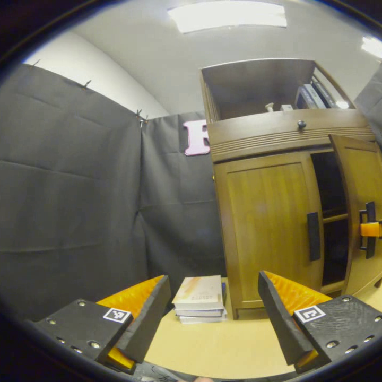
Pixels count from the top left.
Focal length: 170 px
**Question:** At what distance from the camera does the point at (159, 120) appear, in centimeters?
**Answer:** About 133.3 centimeters

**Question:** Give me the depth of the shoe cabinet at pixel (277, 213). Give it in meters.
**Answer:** About 0.411 meters

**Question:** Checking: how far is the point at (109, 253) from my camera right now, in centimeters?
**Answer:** About 77.4 centimeters

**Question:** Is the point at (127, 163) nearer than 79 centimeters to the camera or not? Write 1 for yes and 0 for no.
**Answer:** 0

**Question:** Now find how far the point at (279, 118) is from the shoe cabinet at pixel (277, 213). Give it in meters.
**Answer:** About 0.333 meters

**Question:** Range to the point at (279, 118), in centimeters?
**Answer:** About 43.7 centimeters

